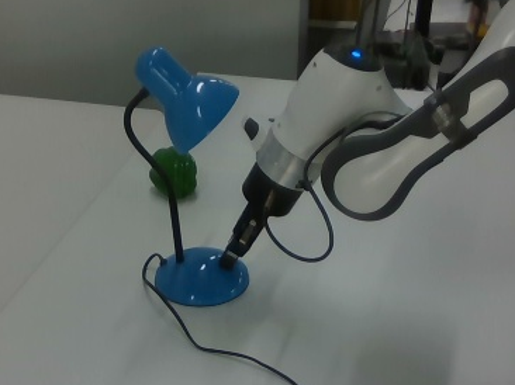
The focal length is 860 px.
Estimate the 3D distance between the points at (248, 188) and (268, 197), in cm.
3.2
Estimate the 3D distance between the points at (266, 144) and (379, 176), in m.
0.190
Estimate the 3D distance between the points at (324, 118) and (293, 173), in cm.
8.5
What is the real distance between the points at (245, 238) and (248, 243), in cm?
0.9
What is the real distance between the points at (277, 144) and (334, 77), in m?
0.112
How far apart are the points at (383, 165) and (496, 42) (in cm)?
16.5
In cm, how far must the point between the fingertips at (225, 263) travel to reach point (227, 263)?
1.7
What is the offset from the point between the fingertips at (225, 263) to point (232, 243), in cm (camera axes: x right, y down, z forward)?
0.6, -2.2, -9.3
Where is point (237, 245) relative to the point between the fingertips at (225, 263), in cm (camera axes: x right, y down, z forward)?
1.1, -2.0, -9.6
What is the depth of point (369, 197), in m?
0.955
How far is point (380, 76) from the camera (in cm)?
99.9
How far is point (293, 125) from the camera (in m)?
1.043
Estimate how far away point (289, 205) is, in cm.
112.3
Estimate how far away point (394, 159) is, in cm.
93.3
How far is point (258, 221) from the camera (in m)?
1.134
